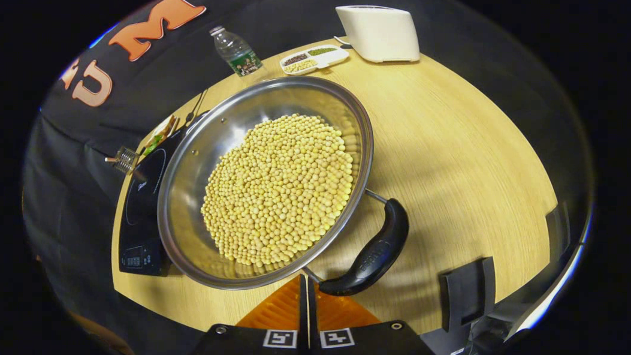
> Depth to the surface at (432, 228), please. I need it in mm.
149 millimeters.
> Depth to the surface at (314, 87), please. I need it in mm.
193 millimeters.
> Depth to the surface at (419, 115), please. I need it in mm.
222 millimeters.
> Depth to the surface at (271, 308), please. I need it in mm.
84 millimeters.
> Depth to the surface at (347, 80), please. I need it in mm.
307 millimeters.
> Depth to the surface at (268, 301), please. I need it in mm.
92 millimeters.
